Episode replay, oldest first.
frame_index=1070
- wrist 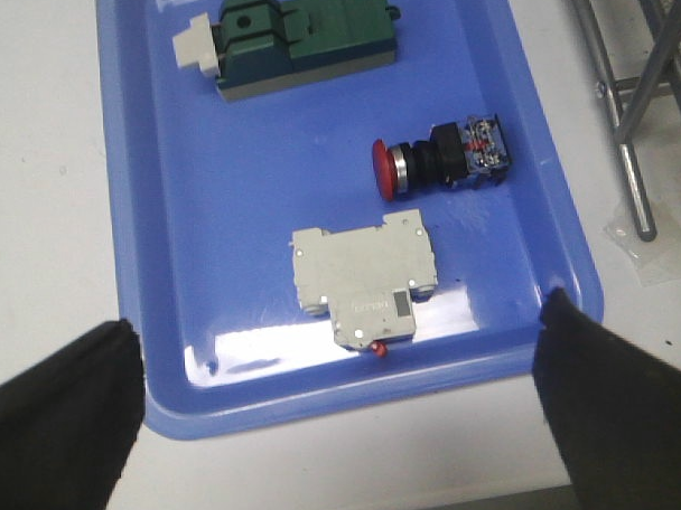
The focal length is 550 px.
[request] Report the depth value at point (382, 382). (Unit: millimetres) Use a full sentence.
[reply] Relative to the camera, point (382, 382) sits at a depth of 298 mm.
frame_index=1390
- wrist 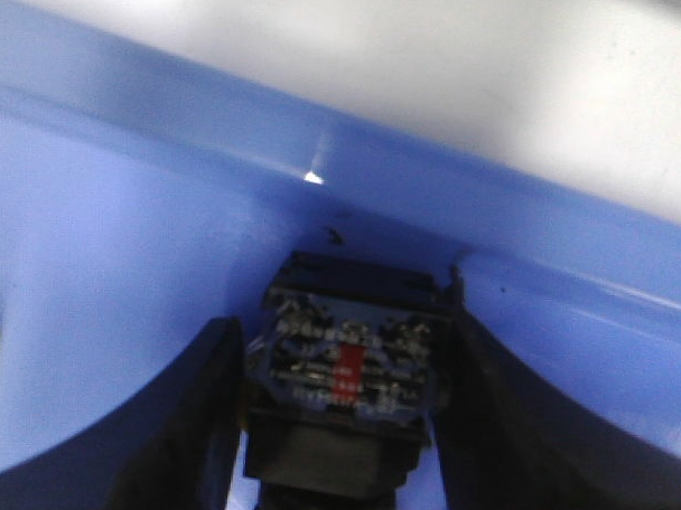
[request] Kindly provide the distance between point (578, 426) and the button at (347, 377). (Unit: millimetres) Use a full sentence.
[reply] The 3D distance between point (578, 426) and the button at (347, 377) comes to 41 mm.
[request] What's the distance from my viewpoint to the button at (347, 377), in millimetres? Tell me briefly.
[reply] The camera depth at the button at (347, 377) is 104 mm.
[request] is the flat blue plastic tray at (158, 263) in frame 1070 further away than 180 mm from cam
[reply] yes
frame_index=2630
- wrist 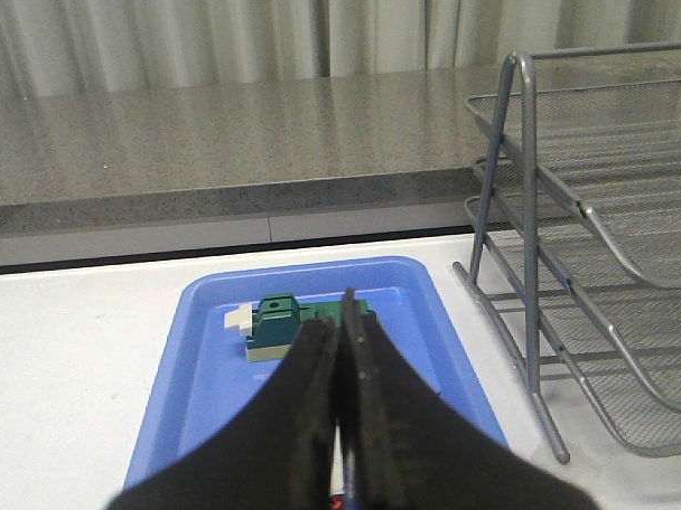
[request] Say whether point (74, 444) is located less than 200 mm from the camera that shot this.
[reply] no
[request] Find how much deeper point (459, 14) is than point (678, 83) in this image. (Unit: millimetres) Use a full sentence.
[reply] Seen from the camera, point (459, 14) lies further off than point (678, 83) by about 515 mm.
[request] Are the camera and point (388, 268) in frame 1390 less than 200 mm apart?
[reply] yes
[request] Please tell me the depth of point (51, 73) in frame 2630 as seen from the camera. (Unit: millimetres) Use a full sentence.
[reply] Point (51, 73) in frame 2630 appears at a camera distance of 1133 mm.
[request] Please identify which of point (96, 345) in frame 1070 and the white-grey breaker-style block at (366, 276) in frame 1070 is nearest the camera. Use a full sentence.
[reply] Comparing point (96, 345) in frame 1070 and the white-grey breaker-style block at (366, 276) in frame 1070, the smaller distance from the camera belongs to point (96, 345) in frame 1070.
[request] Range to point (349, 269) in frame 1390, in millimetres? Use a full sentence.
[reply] From the lens, point (349, 269) in frame 1390 is about 117 mm away.
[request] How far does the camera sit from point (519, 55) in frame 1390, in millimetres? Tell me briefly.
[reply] The depth of point (519, 55) in frame 1390 is 119 mm.
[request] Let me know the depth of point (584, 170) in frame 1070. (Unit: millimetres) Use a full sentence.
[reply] The distance from the camera to point (584, 170) in frame 1070 is 340 mm.
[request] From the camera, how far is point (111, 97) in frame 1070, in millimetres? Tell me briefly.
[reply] Point (111, 97) in frame 1070 sits 350 mm from the camera.
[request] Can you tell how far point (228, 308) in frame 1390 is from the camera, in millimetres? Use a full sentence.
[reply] The z-distance from the camera to point (228, 308) in frame 1390 is 131 mm.
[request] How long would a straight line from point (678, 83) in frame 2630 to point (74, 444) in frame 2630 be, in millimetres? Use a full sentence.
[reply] As the crow flies, point (678, 83) in frame 2630 to point (74, 444) in frame 2630 is 694 mm.
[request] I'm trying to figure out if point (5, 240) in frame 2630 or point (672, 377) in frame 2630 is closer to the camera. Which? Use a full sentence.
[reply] Of point (5, 240) in frame 2630 and point (672, 377) in frame 2630, the camera is closer to point (672, 377) in frame 2630.
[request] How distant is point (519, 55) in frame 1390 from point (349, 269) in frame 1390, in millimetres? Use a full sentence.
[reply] The vector from point (349, 269) in frame 1390 to point (519, 55) in frame 1390 has a length of 60 mm.
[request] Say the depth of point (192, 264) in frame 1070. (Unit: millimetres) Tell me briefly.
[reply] The camera depth at point (192, 264) in frame 1070 is 346 mm.
